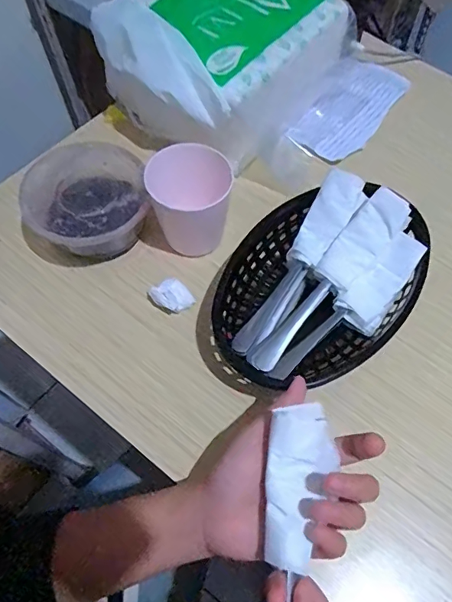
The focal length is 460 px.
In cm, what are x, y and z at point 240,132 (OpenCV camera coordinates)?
(1.5, -16.3, 45.2)

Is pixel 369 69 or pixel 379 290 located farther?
pixel 369 69

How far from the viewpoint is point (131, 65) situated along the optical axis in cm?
45.3

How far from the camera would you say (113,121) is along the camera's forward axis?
53.8 cm

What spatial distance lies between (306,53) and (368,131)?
0.116 m

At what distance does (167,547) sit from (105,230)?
10.25 inches

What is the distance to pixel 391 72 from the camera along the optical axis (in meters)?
0.560

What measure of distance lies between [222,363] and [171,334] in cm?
5.9

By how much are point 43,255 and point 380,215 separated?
0.311 meters

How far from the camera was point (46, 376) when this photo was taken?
113.0 cm

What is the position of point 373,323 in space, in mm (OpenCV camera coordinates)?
(130, 20, 391)

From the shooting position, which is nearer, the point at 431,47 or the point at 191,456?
the point at 191,456

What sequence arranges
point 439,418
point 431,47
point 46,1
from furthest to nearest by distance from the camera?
point 431,47 → point 46,1 → point 439,418

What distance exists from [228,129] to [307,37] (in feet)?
0.413

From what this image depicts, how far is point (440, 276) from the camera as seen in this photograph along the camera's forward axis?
19.80 inches

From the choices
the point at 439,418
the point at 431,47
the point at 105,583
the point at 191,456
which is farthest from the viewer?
the point at 431,47

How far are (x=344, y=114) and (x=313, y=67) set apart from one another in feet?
0.227

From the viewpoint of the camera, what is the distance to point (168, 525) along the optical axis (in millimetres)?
298

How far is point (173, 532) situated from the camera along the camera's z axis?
0.976ft

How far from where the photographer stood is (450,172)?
0.531m

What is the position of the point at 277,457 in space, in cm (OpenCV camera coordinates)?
(3.3, 10.1, 28.6)

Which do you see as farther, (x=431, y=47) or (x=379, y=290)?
(x=431, y=47)

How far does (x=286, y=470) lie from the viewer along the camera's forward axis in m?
0.285
